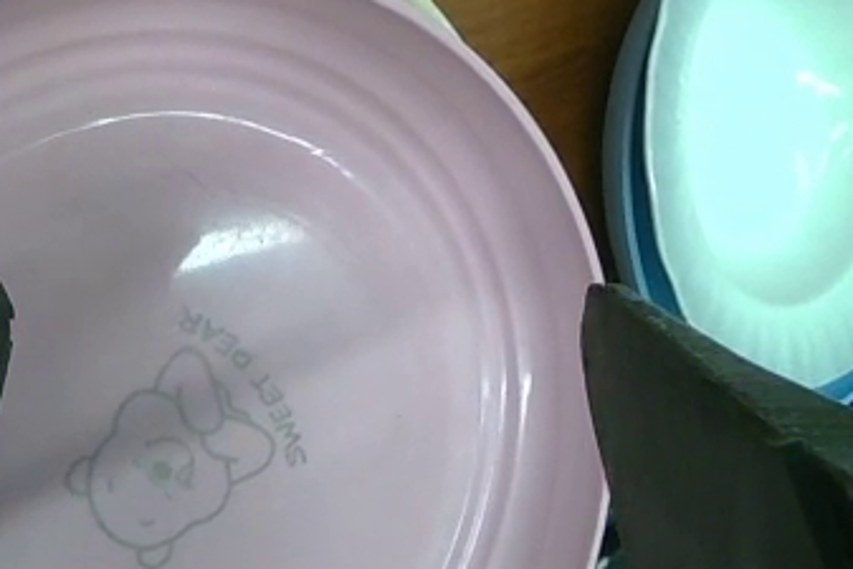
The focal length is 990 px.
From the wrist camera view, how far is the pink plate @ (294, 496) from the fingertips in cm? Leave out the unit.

8.0

